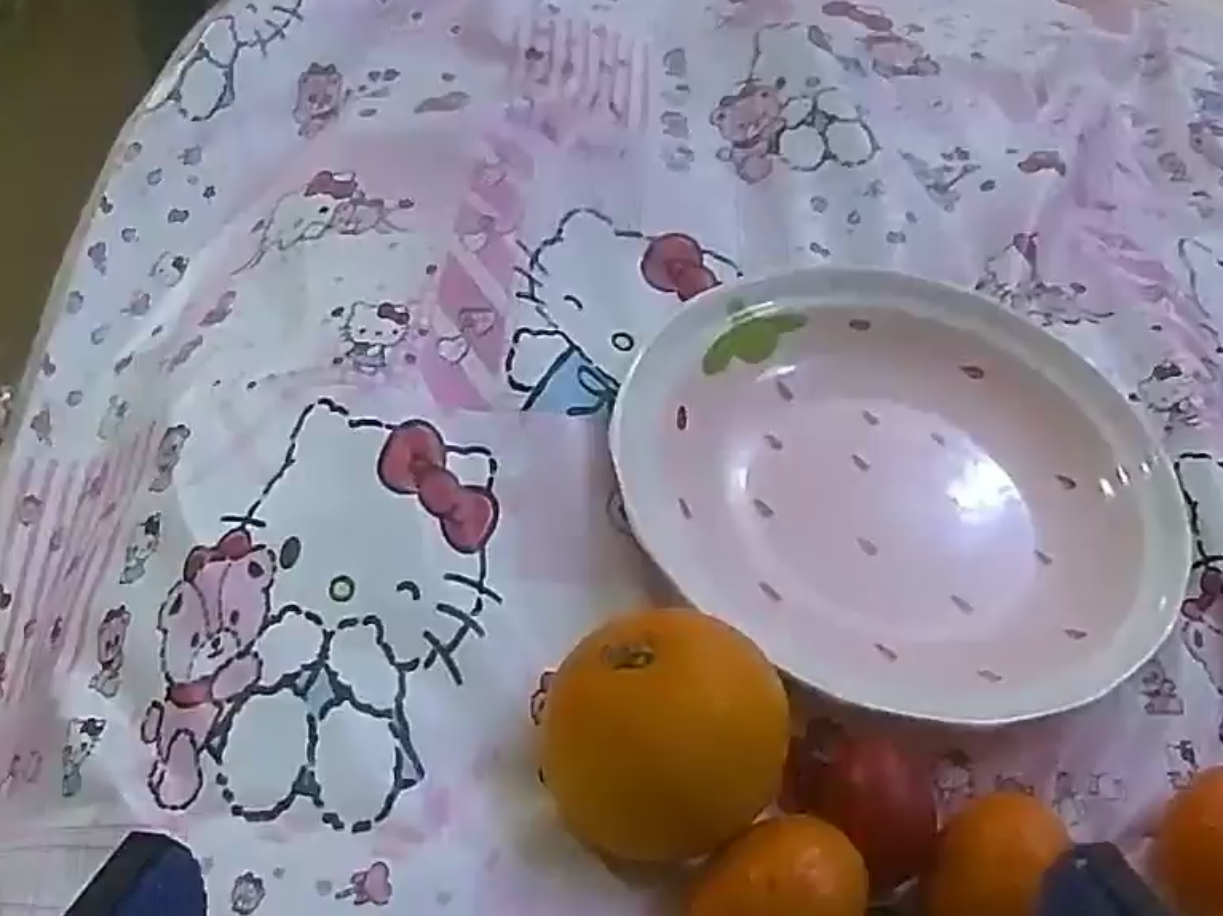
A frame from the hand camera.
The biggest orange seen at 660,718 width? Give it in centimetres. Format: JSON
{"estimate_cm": 6}
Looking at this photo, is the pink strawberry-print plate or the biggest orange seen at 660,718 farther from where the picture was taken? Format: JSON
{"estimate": "pink strawberry-print plate"}
